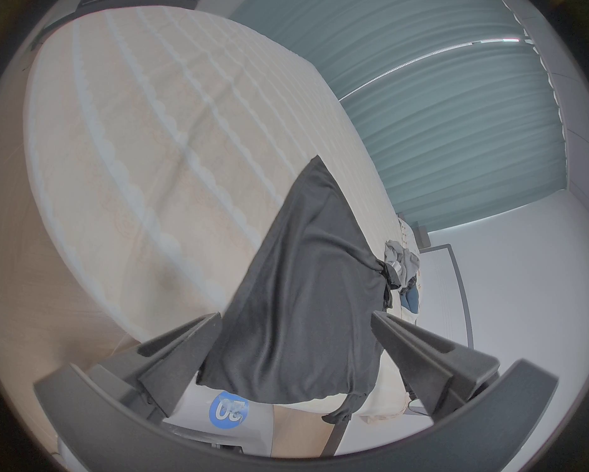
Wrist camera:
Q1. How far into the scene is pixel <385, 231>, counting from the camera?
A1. 77 centimetres.

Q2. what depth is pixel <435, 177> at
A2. 124 centimetres.

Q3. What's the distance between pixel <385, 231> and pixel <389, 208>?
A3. 45 centimetres.

